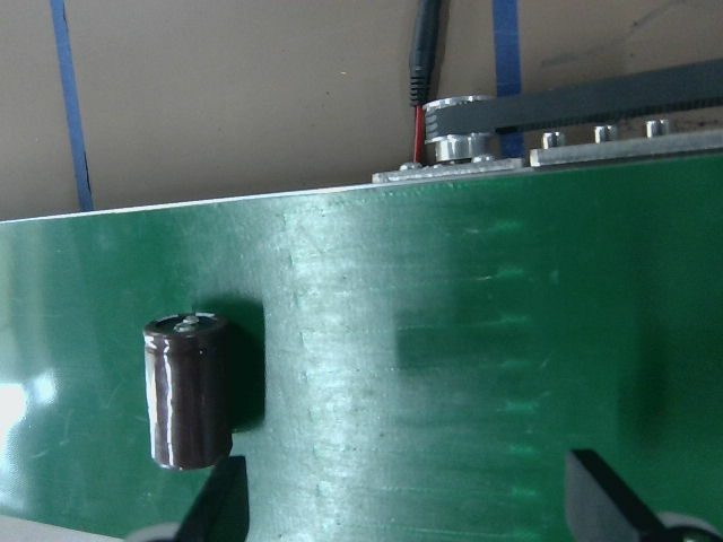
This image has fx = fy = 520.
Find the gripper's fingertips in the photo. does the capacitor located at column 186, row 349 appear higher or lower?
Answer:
higher
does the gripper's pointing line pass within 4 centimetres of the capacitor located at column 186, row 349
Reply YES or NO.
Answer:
NO
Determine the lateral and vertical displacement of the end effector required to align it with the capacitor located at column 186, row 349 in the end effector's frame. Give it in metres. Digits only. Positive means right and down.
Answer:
-0.076, -0.028
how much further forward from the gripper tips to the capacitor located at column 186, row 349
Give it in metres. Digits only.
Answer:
0.030
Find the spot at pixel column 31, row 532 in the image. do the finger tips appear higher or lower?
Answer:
higher
